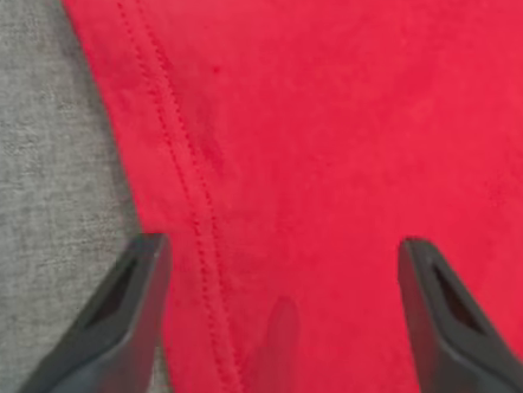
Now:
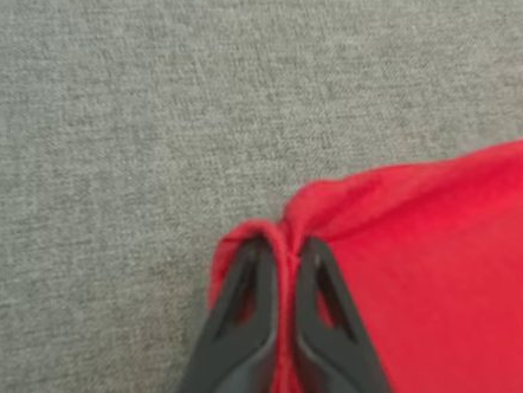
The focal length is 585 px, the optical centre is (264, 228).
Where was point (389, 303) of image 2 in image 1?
[258, 95]
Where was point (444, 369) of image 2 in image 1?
[296, 146]
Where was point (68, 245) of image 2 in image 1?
out of view
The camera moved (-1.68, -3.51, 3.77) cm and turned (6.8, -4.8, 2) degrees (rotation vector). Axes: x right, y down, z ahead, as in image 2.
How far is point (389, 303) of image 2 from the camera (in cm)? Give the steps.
In image 1: (258, 95)
Lens distortion: small
Corrected for the turn = (258, 95) rotated by (-6.8, 4.8, -2) degrees = (303, 166)
Disparity in y = 166 - 303 = -137 px
Pixels from centre = 166 - 228 = -62 px
Depth = (focal length · move down - pixels from centre · move ahead) / disparity = (585 · (-3.51) - (-62) · 3.77) / (-137) = (-2053.35 - (-233.74)) / (-137) = -1819.61 / (-137) = 13.3 cm
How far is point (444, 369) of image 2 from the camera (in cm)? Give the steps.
In image 1: (296, 146)
Lens distortion: small
Corrected for the turn = (296, 146) rotated by (-6.8, 4.8, -2) degrees = (343, 214)
Disparity in y = 214 - 369 = -155 px
Pixels from centre = 214 - 228 = -14 px
Depth = (focal length · move down - pixels from centre · move ahead) / disparity = (585 · (-3.51) - (-14) · 3.77) / (-155) = (-2053.35 - (-52.78)) / (-155) = -2000.57 / (-155) = 12.9 cm
